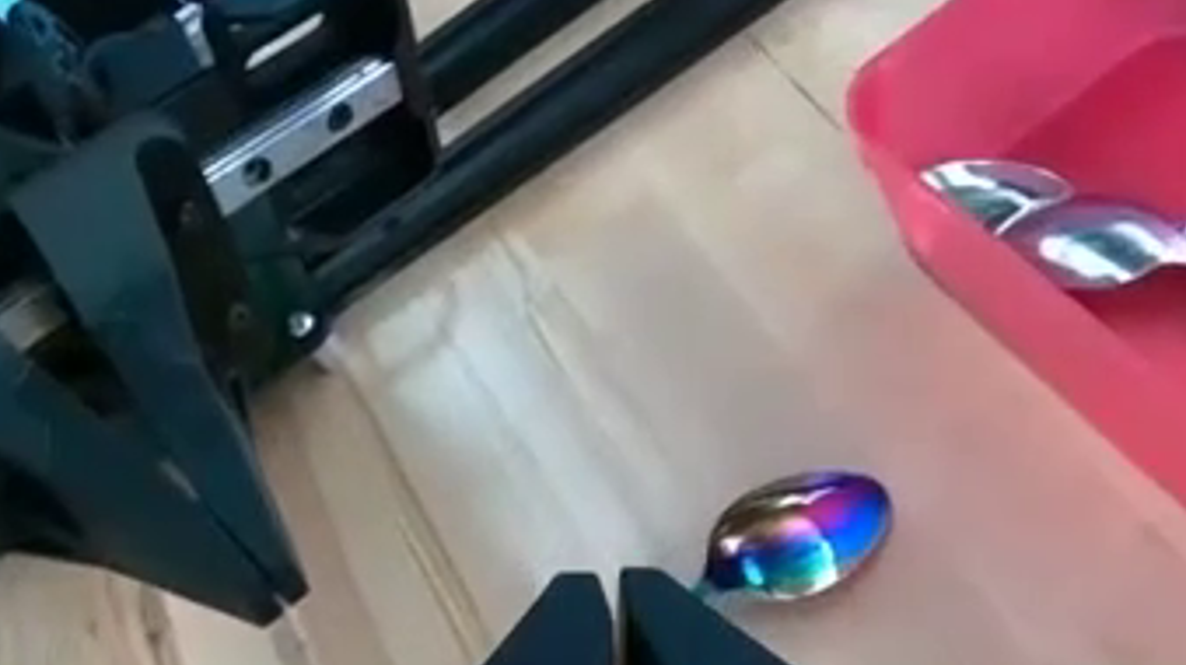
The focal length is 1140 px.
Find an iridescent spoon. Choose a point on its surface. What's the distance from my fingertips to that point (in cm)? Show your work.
Where the fingertips would meet: pixel (612, 620), depth ≈ 10.9 cm
Iridescent spoon: pixel (802, 530), depth ≈ 30.9 cm
Forward = object depth - fingertip depth = 30.9 - 10.9 = 20.0 cm
Right of the fingertips ≈ 7.1 cm
Down from the fingertips ≈ 1.0 cm
Distance = √(forward² + right² + down²) = √(20.0² + 7.1² + 1.0²) = 21.2 cm
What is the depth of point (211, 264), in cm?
20.0
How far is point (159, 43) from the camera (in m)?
0.205
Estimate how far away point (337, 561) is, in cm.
37.9
